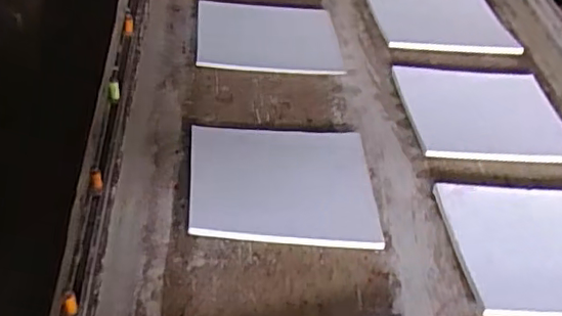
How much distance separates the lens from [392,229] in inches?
34.84

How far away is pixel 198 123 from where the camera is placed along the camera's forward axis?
968 mm

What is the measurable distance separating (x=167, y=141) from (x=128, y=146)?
0.06 meters

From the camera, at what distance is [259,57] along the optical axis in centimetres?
104.8

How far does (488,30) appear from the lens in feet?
3.99

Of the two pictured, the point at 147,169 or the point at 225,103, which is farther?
the point at 225,103

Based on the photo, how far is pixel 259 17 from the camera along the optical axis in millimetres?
1144

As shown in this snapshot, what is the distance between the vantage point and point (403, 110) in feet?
3.46

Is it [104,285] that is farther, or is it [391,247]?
[391,247]

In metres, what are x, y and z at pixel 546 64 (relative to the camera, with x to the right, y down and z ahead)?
(0.499, -0.178, 1.200)

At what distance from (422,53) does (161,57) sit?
48.6cm

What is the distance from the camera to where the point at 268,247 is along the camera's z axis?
81.6 centimetres

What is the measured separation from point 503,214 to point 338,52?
15.80 inches

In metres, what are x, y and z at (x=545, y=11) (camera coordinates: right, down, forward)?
(0.532, -0.298, 1.277)

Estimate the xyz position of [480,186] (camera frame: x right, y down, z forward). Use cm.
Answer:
(29.3, 4.1, 93.9)

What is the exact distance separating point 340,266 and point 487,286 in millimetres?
188

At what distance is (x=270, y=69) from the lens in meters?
1.04

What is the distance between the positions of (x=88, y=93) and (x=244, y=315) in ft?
3.76

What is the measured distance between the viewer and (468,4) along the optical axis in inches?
50.79

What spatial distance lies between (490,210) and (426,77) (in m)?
0.31

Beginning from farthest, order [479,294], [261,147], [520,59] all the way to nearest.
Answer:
[520,59], [261,147], [479,294]

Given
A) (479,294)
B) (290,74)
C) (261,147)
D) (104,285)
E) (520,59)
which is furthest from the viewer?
(520,59)

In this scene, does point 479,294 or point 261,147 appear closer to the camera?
point 479,294
